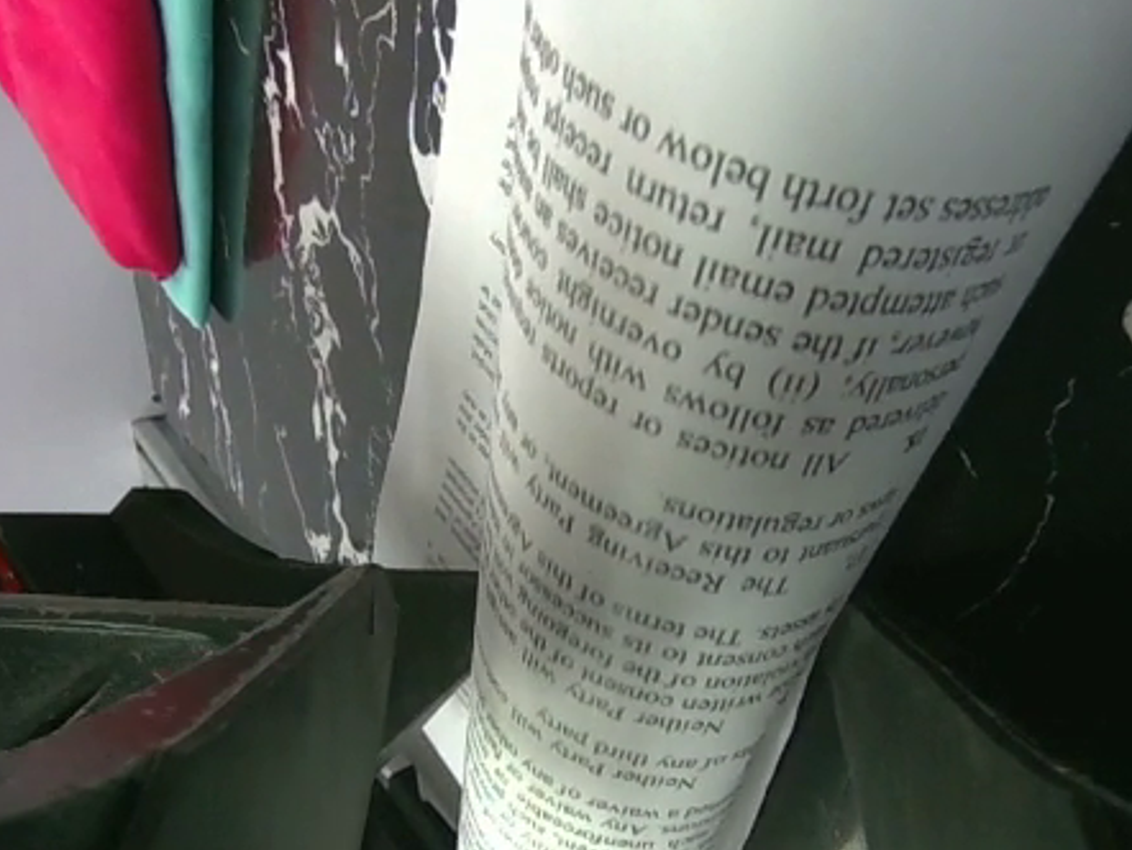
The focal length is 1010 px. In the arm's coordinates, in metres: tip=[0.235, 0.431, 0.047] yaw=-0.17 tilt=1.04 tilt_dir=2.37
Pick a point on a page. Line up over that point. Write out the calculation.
Page: pixel (825, 93)
Spot straight below the gripper: (764, 557)
Gap right in the image ≈ 0.050 m
Gap up in the image ≈ 0.071 m
Image right, in the arm's axes = (cos(yaw), sin(yaw)) = (cos(-0.17), sin(-0.17)) = (0.986, -0.169)
Image up, in the arm's axes = (-sin(yaw), cos(yaw)) = (0.169, 0.986)
Move = gap right · image right + gap up · image up = 0.050 · (0.986, -0.169) + 0.071 · (0.169, 0.986) = (0.061, 0.062) m
Goal = tip + move = (0.235, 0.431) + (0.061, 0.062) = (0.296, 0.493) m
Distance to move = √(0.061² + 0.062²) = 0.087 m
Already lined up (within 0.02 m)? 0.087 ≥ 0.02, so no
